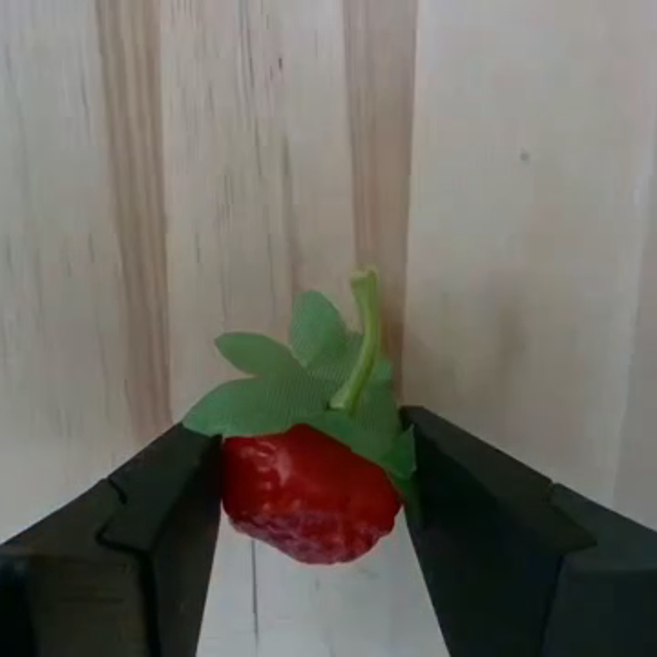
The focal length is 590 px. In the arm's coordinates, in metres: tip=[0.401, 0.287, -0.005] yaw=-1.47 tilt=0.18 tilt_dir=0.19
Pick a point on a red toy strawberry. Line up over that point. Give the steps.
Red toy strawberry: at (318, 448)
Going straight down, the gripper lands at: (322, 437)
Gap right in the picture ≈ -0.002 m
Gap up in the picture ≈ 0.004 m
Picture right, in the arm's axes = (cos(yaw), sin(yaw)) = (cos(-1.47), sin(-1.47)) = (0.101, -0.995)
Picture up, in the arm's axes = (-sin(yaw), cos(yaw)) = (0.995, 0.101)
Move = gap right * picture right + gap up * picture up = -0.002 * (0.101, -0.995) + 0.004 * (0.995, 0.101) = (0.004, 0.002) m
New position = tip + move = (0.401, 0.287) + (0.004, 0.002) = (0.405, 0.289) m
Distance to move = sqrt(0.004^2 + 0.002^2) = 0.004 m
Lined up to begin with (within 0.02 m)? 0.004 < 0.02, so yes
